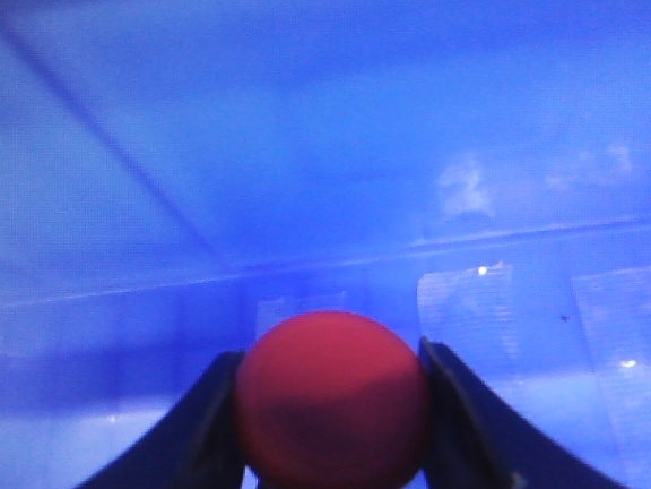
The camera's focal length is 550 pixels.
sensor-to-spot at (346, 62) distance	10 centimeters
less depth (the spot at (534, 92) vs the spot at (518, 406))	the spot at (534, 92)
lens-to-spot at (382, 363) distance	10 centimeters
